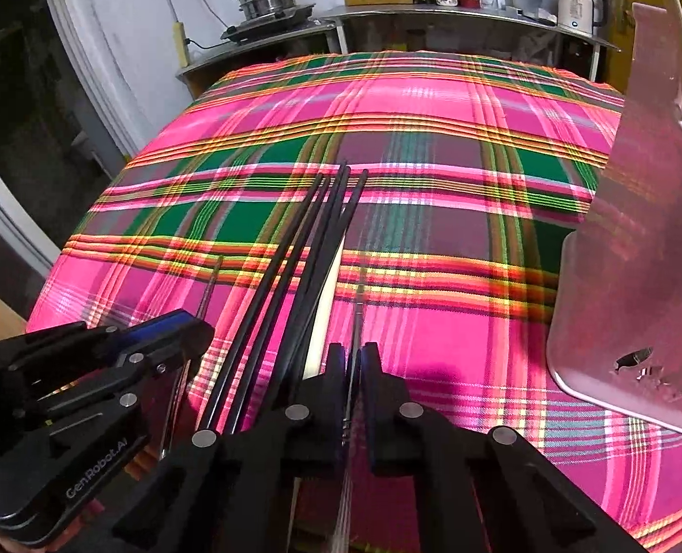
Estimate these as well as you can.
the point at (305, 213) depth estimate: 182 millimeters.
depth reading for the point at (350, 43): 918 millimeters.
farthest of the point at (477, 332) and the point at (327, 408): The point at (477, 332).
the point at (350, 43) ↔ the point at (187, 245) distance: 1158 millimeters.
